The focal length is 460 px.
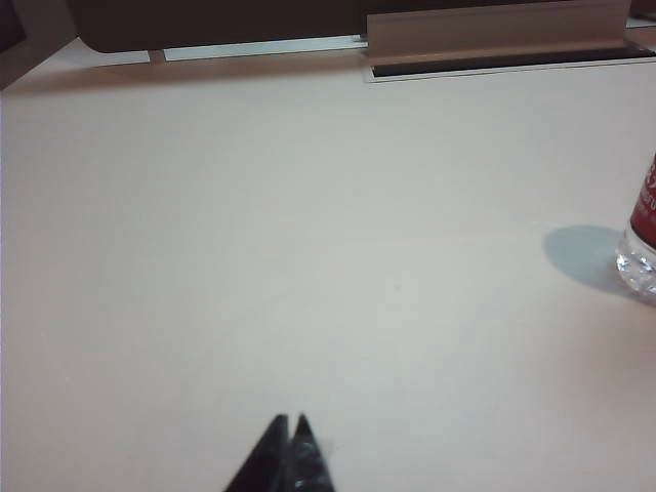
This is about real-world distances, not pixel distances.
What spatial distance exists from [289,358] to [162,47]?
651 mm

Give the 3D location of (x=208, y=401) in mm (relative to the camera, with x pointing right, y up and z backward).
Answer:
(-66, -79, -240)

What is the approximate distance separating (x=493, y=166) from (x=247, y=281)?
0.783ft

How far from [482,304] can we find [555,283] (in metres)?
0.051

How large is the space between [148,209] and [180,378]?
0.186m

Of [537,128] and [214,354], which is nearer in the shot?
[214,354]

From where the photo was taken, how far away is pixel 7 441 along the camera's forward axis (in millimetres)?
229

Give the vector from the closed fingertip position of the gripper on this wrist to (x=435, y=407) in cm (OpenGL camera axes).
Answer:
(5.7, -4.1, -13.4)

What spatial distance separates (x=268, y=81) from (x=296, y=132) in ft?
0.582

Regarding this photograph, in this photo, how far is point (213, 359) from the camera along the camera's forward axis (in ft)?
0.856

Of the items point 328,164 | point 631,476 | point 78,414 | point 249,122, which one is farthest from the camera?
point 249,122

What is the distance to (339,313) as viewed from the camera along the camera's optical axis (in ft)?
0.924

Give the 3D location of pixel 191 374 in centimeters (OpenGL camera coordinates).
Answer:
(-7.9, -6.9, -25.3)

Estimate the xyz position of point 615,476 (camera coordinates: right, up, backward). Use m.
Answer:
(0.118, -0.097, -0.197)

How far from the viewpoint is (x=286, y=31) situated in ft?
2.347

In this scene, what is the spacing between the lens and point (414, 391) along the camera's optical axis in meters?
0.236

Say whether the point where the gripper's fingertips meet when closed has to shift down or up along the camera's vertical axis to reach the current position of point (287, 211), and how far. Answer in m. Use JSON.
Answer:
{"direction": "up", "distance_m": 0.067}

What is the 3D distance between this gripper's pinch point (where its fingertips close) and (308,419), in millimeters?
141

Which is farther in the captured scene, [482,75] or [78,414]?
[482,75]

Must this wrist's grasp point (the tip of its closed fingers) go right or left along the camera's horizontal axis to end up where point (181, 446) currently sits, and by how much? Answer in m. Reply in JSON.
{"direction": "left", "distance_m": 0.064}

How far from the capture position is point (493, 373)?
0.791ft

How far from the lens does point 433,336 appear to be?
0.263m

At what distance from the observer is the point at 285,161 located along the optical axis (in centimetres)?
44.1

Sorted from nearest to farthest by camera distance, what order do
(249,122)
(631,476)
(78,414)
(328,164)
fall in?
1. (631,476)
2. (78,414)
3. (328,164)
4. (249,122)

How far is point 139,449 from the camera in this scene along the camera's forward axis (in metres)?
0.222

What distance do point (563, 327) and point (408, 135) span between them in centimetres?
26.5

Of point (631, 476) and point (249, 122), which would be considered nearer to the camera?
point (631, 476)
